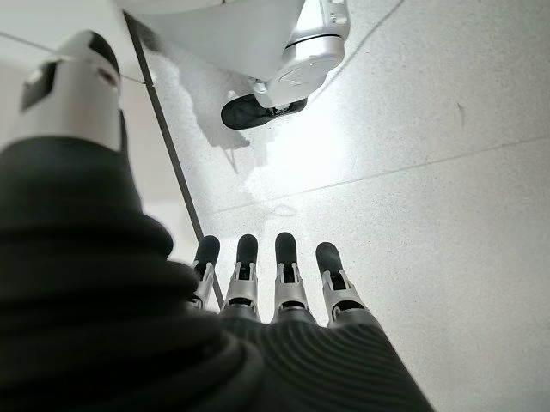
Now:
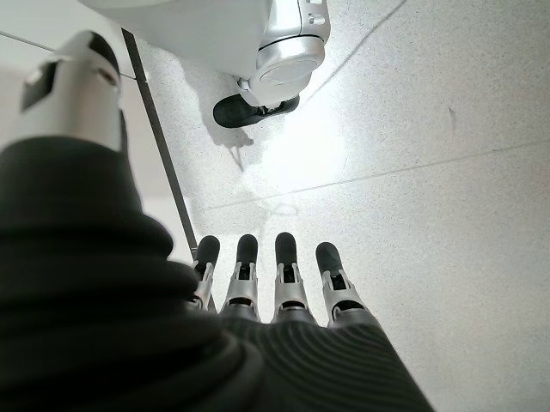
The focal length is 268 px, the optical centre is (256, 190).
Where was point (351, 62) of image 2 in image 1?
[358, 60]
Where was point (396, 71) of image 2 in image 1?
[404, 68]
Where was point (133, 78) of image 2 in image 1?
[141, 82]
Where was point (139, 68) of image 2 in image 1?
[146, 71]
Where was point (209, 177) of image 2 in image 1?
[217, 179]
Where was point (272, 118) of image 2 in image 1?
[280, 118]
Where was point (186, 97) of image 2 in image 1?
[193, 100]
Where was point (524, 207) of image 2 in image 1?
[534, 200]
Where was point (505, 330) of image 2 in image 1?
[518, 323]
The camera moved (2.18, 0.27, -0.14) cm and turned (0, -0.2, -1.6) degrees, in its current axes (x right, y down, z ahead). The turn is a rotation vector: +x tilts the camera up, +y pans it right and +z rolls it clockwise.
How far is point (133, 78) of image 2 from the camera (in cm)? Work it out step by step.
Match in image 1: (141, 82)
Lens distortion: small
Corrected for the turn = (141, 82) rotated by (0, 0.2, 1.6) degrees = (145, 79)
Shift in x = 145 - 133 = 12 px
Pixels from centre = 145 - 256 = -111 px
Depth = (focal length * move right - pixels from centre * move ahead) / shift = (268 * 2.18 - (-111) * (-0.14)) / 12 = (584.24 - 15.54) / 12 = 568.7 / 12 = 47.4 cm
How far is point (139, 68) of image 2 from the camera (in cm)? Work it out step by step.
Match in image 1: (146, 71)
Lens distortion: small
Corrected for the turn = (146, 71) rotated by (0, 0.2, 1.6) degrees = (150, 68)
Shift in x = 150 - 139 = 11 px
Pixels from centre = 150 - 256 = -106 px
Depth = (focal length * move right - pixels from centre * move ahead) / shift = (268 * 2.18 - (-106) * (-0.14)) / 11 = (584.24 - 14.84) / 11 = 569.4 / 11 = 51.8 cm
